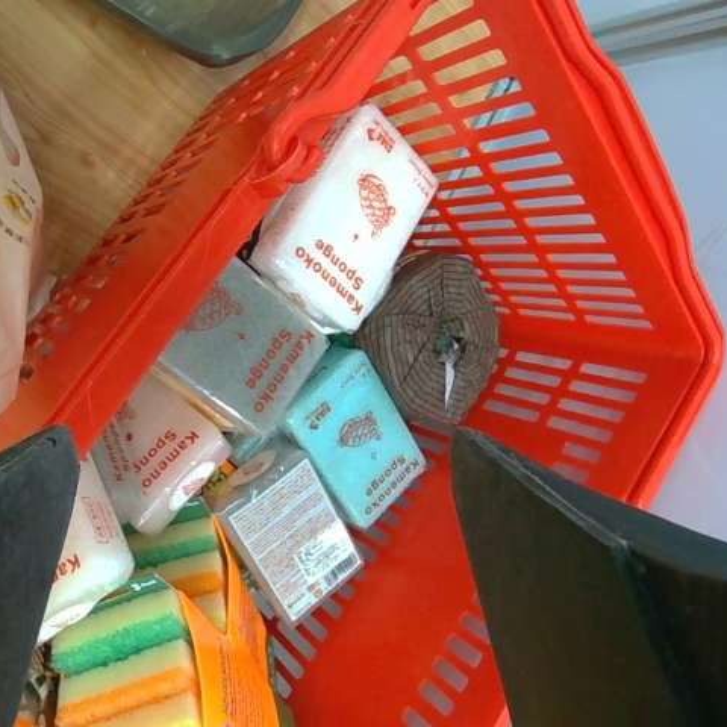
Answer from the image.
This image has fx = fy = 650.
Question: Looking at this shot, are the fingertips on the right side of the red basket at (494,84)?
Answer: No

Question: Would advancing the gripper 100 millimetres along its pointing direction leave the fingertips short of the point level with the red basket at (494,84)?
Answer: Yes

